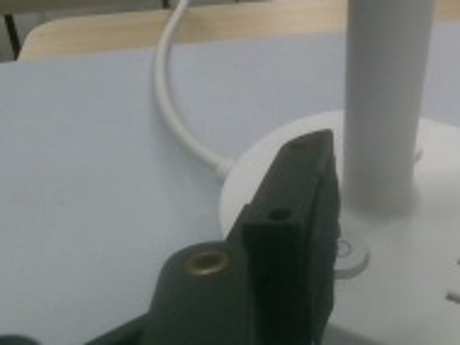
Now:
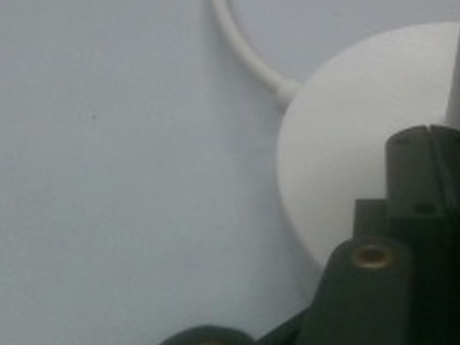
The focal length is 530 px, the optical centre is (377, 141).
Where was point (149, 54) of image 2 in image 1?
[106, 148]
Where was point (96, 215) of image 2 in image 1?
[68, 278]
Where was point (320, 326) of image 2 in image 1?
on the gripper
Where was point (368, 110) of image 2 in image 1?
hidden
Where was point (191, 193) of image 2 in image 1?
[148, 255]
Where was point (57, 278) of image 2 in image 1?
[37, 330]
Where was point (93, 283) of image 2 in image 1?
[69, 331]
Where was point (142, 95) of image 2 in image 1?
[102, 181]
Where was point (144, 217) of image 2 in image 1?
[110, 277]
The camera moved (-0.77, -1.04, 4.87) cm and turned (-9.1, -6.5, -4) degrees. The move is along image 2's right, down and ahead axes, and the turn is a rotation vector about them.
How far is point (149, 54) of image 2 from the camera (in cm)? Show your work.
In image 1: (106, 148)
Lens distortion: small
Without the rotation = (106, 148) rotated by (9.1, 6.5, 4) degrees = (178, 49)
Disparity in x = 178 − 149 = 29 px
Pixels from centre = 178 − 377 = -199 px
Depth = (focal length × move right − pixels from centre × move ahead) / disparity = (530 × (-0.77) − (-199) × 4.87) / 29 = (-408.1 − (-969.13)) / 29 = 561.03 / 29 = 19.3 cm
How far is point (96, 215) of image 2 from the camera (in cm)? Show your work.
In image 1: (68, 278)
Lens distortion: small
Without the rotation = (68, 278) rotated by (9.1, 6.5, 4) degrees = (145, 168)
Disparity in x = 145 − 96 = 49 px
Pixels from centre = 145 − 377 = -232 px
Depth = (focal length × move right − pixels from centre × move ahead) / disparity = (530 × (-0.77) − (-232) × 4.87) / 49 = (-408.1 − (-1129.84)) / 49 = 721.74 / 49 = 14.7 cm
